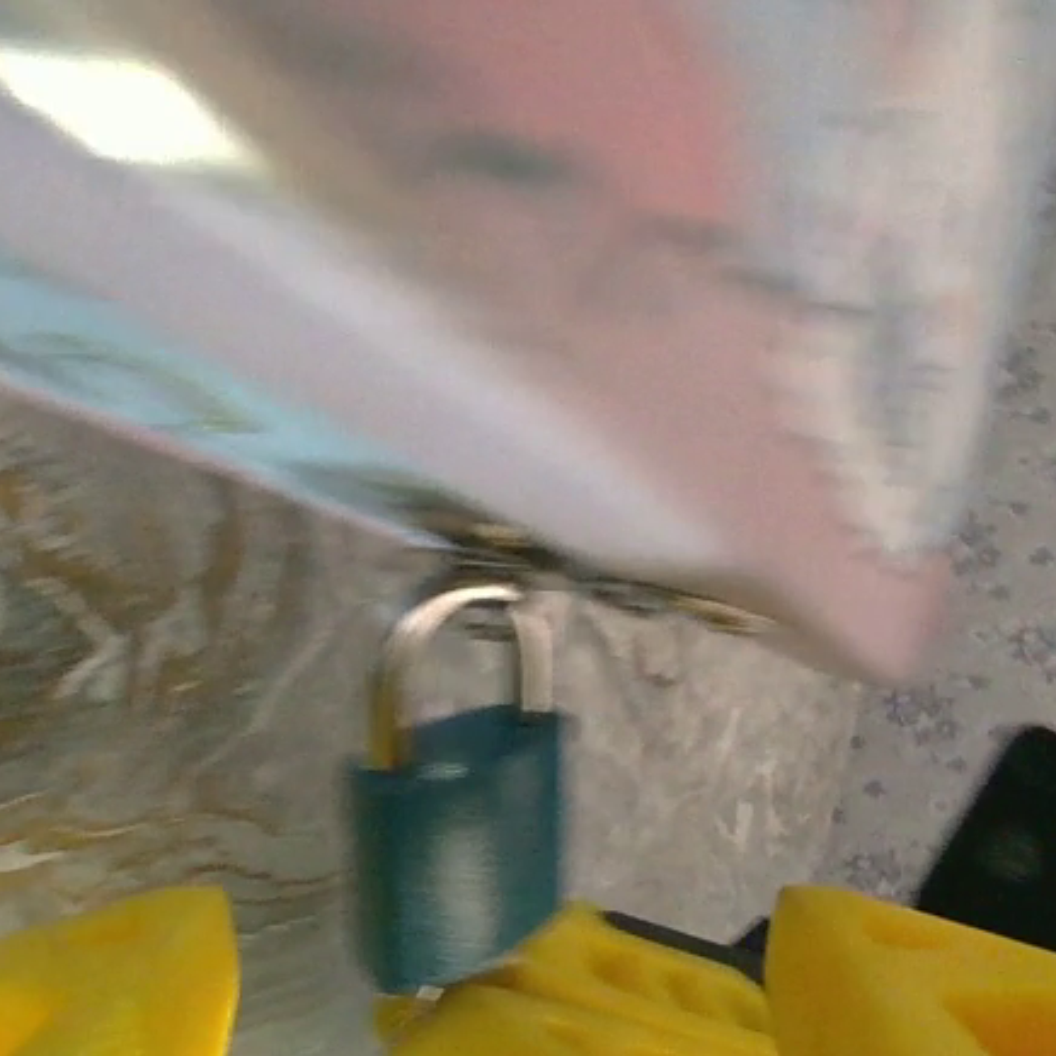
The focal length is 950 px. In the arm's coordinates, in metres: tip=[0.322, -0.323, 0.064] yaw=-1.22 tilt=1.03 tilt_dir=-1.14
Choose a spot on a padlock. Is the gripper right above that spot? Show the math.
Padlock: pixel (456, 834)
Where the gripper would land: (475, 929)
Offset right in the image ≈ 0.001 m
Offset up in the image ≈ 0.010 m
Image right, in the arm's axes = (cos(yaw), sin(yaw)) = (cos(-1.22), sin(-1.22)) = (0.344, -0.939)
Image up, in the arm's axes = (-sin(yaw), cos(yaw)) = (0.939, 0.344)
Move = offset right · image right + offset up · image up = 0.001 · (0.344, -0.939) + 0.010 · (0.939, 0.344) = (0.010, 0.003) m
New position = tip + move = (0.322, -0.323) + (0.010, 0.003) = (0.332, -0.320) m
Distance to move = √(0.010² + 0.003²) = 0.010 m
Lined up (within 0.02 m)? 0.010 < 0.02, so yes
